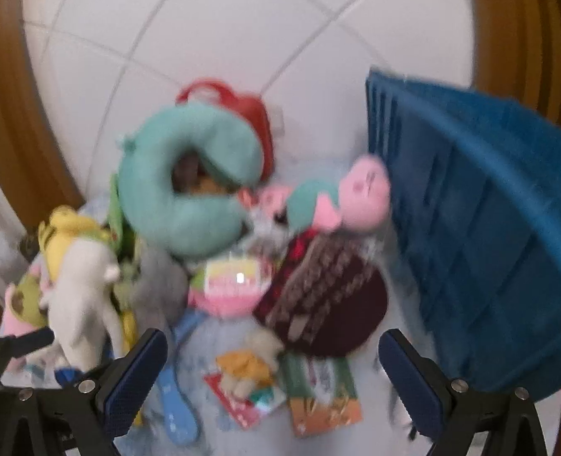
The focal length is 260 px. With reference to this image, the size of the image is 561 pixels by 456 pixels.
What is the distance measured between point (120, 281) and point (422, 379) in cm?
42.4

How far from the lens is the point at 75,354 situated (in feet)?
0.86

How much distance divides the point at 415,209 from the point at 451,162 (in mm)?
107

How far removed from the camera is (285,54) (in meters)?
0.58

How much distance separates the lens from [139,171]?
355 millimetres

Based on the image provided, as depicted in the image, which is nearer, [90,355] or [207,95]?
[90,355]

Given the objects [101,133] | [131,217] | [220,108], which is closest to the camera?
[131,217]

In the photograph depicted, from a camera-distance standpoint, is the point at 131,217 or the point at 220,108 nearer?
the point at 131,217

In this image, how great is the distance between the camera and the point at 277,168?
75.4cm

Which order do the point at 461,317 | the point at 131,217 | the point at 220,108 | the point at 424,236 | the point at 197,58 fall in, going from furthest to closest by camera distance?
the point at 197,58
the point at 220,108
the point at 131,217
the point at 424,236
the point at 461,317

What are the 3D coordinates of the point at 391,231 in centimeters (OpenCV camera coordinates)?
(22.1, 0.4, 47.9)

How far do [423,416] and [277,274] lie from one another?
32.6 centimetres

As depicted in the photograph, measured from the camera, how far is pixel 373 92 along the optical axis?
0.41m

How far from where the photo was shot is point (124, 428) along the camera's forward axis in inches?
2.10

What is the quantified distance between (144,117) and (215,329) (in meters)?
0.70

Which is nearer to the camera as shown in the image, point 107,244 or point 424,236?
point 424,236

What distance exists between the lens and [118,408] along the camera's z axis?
0.176 ft

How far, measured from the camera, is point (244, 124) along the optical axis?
453mm

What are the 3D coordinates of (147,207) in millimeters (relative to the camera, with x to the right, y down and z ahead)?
(-205, -36, 361)

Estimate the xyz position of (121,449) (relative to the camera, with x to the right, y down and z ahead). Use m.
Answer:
(-0.233, 0.314, 0.212)

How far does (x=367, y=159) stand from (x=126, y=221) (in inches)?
17.66

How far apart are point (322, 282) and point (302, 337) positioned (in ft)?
0.25

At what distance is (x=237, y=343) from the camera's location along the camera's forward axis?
1.156 ft
